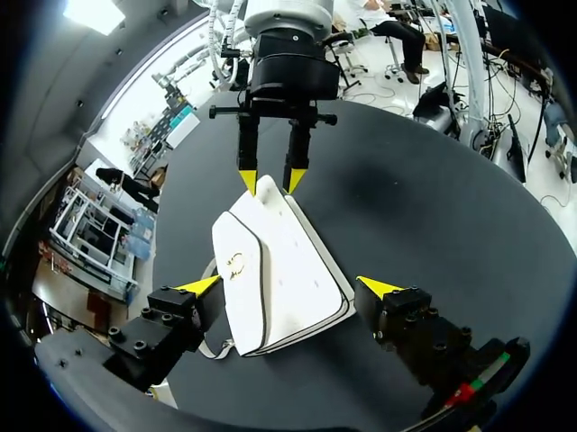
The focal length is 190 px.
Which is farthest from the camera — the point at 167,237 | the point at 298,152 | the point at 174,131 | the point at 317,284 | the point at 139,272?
the point at 139,272

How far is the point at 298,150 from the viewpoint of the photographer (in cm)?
22.3

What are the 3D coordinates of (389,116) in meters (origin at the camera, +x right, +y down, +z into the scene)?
(0.188, -0.183, 0.286)

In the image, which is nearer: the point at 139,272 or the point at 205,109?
the point at 205,109

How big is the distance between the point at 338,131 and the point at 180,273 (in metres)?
0.448

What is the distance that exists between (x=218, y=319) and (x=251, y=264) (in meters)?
0.140

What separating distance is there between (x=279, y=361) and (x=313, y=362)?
0.044 meters

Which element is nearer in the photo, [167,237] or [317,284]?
[317,284]

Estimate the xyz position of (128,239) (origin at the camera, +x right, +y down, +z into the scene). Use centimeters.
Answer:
(-273.8, 43.6, 240.1)

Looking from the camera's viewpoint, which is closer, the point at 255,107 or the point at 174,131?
the point at 255,107

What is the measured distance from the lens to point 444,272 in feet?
0.463

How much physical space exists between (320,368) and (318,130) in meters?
0.404

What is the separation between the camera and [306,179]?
311mm

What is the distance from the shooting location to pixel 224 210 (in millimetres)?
394

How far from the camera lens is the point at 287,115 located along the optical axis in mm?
187

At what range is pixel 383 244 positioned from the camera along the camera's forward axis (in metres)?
0.196

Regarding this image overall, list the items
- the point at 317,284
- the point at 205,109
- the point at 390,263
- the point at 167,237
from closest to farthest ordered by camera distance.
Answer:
1. the point at 317,284
2. the point at 390,263
3. the point at 167,237
4. the point at 205,109

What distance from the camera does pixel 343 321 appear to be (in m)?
0.174

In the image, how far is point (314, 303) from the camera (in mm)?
147

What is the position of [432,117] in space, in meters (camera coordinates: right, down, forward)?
(0.784, -0.529, 0.717)

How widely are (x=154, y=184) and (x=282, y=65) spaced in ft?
18.742

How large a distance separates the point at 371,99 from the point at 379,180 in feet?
6.471

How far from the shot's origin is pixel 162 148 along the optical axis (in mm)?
3982
